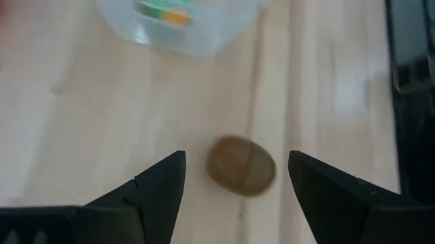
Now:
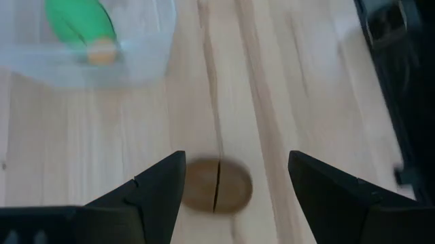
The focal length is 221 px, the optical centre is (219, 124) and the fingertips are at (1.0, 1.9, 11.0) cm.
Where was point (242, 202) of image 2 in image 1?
[262, 187]
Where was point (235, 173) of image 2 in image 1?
[263, 155]
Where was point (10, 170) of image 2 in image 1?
[59, 97]
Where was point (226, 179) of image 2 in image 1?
[256, 159]
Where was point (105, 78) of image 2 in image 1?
[163, 38]
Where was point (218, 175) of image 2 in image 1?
[250, 153]
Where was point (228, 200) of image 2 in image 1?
[252, 180]
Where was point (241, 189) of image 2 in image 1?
[268, 171]
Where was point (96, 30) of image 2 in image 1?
out of view
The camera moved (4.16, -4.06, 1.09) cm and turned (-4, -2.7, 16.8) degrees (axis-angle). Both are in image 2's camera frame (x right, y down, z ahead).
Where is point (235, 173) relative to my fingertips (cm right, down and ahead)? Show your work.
Same point in image 1: (263, 155)
Lens distortion: small
With the camera's turn undone = (263, 155) rotated by (4, 2.7, -16.8) degrees = (278, 124)
Parallax in y = 124 − 173 = -49 px
Pixels from centre = 124 − 124 = 0 px
Depth = (focal length × move down − pixels from centre × move ahead) / parallax = (221 × (-4.06) − 0 × 1.09) / (-49) = (-897.26 − 0) / (-49) = -897.26 / (-49) = 18.3 cm
Right of the camera = (x − centre x) × depth / focal length = (235 − 219) × 18.3 / 221 = 1.3 cm
Down from the camera = (y − centre y) × depth / focal length = (173 − 124) × 18.3 / 221 = 4.1 cm
Offset = (right, down, depth) − fingertips = (1.3, 4.1, 18.3) − (1.0, 1.9, 11.0) = (0.3, 2.2, 7.3) cm
Between the fingers? no
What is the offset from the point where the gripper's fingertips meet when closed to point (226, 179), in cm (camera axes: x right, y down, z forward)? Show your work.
Same point in image 1: (256, 159)
Lens distortion: small
With the camera's turn undone = (256, 159) rotated by (4, 2.7, -16.8) degrees = (273, 130)
Parallax in y = 130 − 179 = -49 px
Pixels from centre = 130 − 124 = 6 px
Depth = (focal length × move down − pixels from centre × move ahead) / parallax = (221 × (-4.06) − 6 × 1.09) / (-49) = (-897.26 − 6.54) / (-49) = -903.8 / (-49) = 18.4 cm
Right of the camera = (x − centre x) × depth / focal length = (226 − 219) × 18.4 / 221 = 0.6 cm
Down from the camera = (y − centre y) × depth / focal length = (179 − 124) × 18.4 / 221 = 4.6 cm
Offset = (right, down, depth) − fingertips = (0.6, 4.6, 18.4) − (1.0, 1.9, 11.0) = (-0.4, 2.7, 7.4) cm
Between the fingers? no
